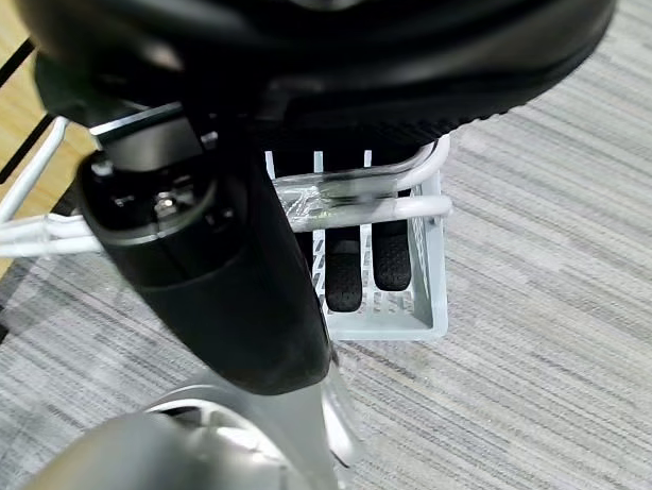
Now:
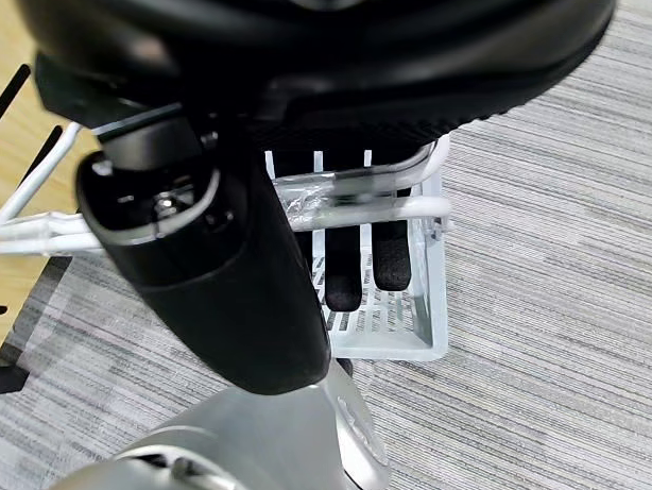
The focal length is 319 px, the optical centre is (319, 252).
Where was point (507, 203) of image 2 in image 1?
[499, 225]
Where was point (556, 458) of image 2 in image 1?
[515, 465]
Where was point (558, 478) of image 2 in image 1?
[513, 484]
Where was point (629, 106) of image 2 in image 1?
[621, 151]
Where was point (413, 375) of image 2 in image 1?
[394, 375]
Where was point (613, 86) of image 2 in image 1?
[610, 130]
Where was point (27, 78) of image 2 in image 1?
hidden
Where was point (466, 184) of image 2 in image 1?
[464, 201]
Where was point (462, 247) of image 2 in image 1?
[454, 260]
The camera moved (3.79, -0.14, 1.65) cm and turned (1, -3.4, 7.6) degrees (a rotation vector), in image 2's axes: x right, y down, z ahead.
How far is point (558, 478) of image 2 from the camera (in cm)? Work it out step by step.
Same point in image 1: (513, 484)
Lens distortion: small
Without the rotation = (513, 484) rotated by (-1, 3.4, -7.6) degrees = (574, 472)
Parallax in x = 574 - 558 = 16 px
Pixels from centre = 574 - 319 = 255 px
Depth = (focal length * move right - pixels from centre * move ahead) / parallax = (319 * 3.79 - 255 * 1.65) / 16 = (1209.01 - 420.75) / 16 = 788.26 / 16 = 49.3 cm
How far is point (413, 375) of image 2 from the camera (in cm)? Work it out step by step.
Same point in image 1: (394, 375)
Lens distortion: small
Without the rotation = (394, 375) rotated by (-1, 3.4, -7.6) degrees = (431, 371)
Parallax in x = 431 - 413 = 18 px
Pixels from centre = 431 - 319 = 112 px
Depth = (focal length * move right - pixels from centre * move ahead) / parallax = (319 * 3.79 - 112 * 1.65) / 18 = (1209.01 - 184.8) / 18 = 1024.21 / 18 = 56.9 cm
